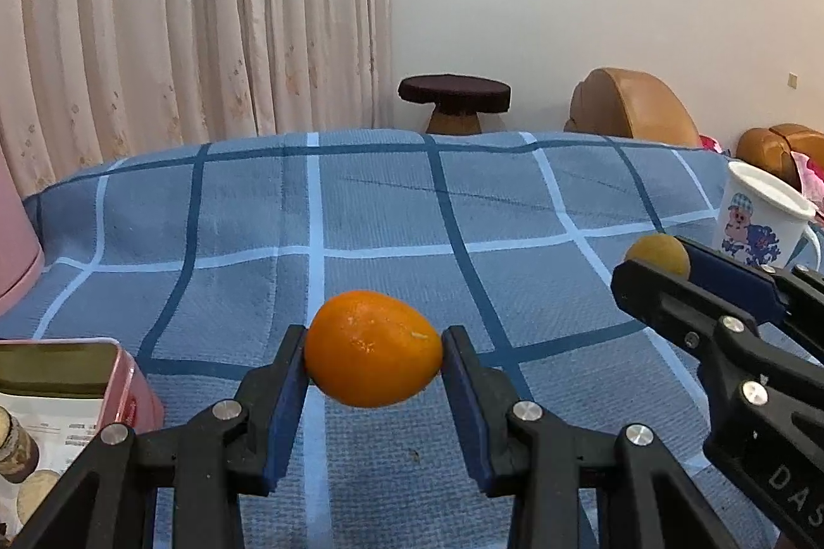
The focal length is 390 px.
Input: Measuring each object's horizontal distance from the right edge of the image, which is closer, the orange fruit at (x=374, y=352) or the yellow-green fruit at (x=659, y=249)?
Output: The yellow-green fruit
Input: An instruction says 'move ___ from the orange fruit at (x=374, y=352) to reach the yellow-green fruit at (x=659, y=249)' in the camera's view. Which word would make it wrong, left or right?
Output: Left
